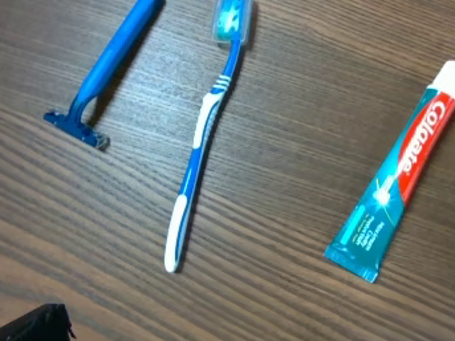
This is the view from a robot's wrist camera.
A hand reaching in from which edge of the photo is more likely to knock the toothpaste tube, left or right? right
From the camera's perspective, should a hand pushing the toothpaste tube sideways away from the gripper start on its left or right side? left
